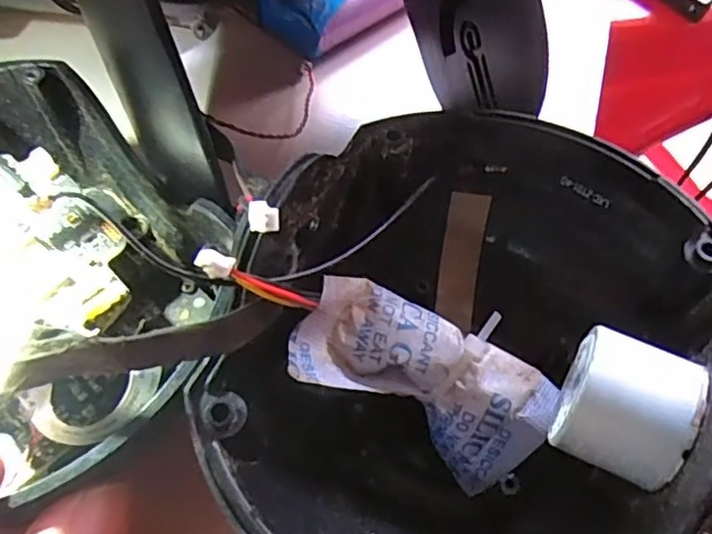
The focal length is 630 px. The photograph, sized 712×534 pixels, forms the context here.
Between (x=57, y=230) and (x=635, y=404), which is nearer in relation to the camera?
(x=635, y=404)

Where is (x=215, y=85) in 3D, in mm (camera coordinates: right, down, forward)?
(-51, -65, 227)

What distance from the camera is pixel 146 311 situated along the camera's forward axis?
155 millimetres

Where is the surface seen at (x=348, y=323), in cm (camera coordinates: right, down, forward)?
(-0.2, 1.2, 13.5)

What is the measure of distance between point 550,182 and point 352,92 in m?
0.101

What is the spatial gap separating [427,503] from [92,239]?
0.327 feet

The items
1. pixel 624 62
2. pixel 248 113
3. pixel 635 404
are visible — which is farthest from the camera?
pixel 624 62

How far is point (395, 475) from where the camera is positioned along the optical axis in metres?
0.151

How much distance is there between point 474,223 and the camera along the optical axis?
16.3cm

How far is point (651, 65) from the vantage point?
12.93 inches

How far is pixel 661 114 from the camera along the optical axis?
0.352 m

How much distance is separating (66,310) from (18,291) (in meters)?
0.013

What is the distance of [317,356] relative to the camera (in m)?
0.132

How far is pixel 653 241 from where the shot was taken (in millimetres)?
140

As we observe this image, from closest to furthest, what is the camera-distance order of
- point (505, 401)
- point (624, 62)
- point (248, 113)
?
point (505, 401) < point (248, 113) < point (624, 62)

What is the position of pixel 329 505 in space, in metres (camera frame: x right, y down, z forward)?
(-0.006, 0.051, 0.135)

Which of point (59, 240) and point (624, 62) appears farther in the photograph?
point (624, 62)

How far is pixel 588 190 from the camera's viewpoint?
0.483 feet

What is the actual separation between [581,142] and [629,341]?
0.152 ft

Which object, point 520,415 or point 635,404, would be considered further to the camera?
point 520,415

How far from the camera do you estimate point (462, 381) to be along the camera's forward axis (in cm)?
13.5

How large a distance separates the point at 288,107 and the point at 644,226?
0.424 ft

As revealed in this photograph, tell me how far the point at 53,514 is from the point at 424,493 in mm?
80
